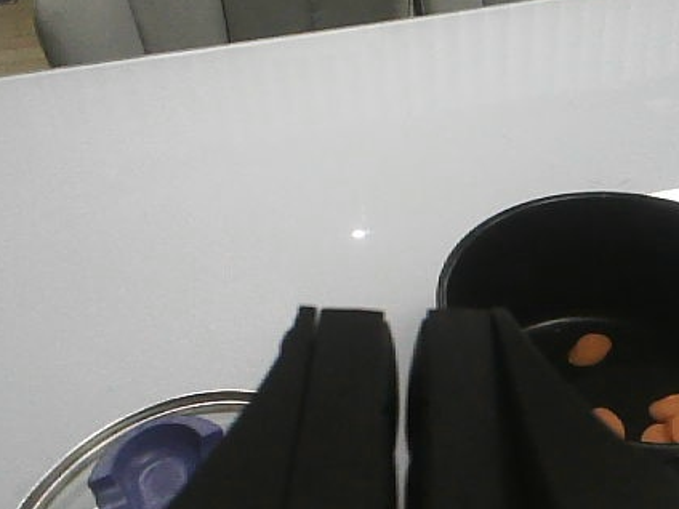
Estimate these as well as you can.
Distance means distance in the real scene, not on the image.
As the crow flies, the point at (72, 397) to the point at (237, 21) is 0.79 m.
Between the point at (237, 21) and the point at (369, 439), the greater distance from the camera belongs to the point at (237, 21).
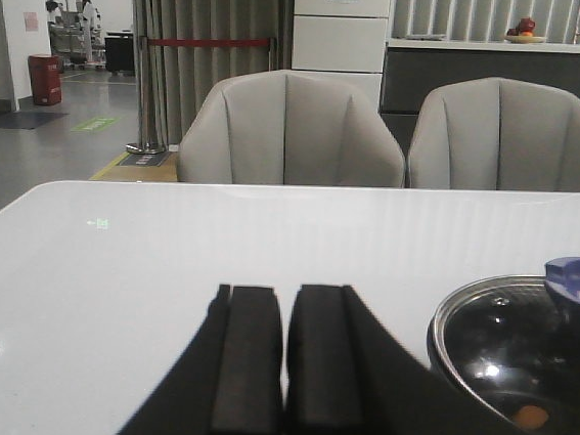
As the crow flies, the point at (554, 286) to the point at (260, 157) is 0.90 m.
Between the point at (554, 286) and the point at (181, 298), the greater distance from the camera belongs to the point at (181, 298).
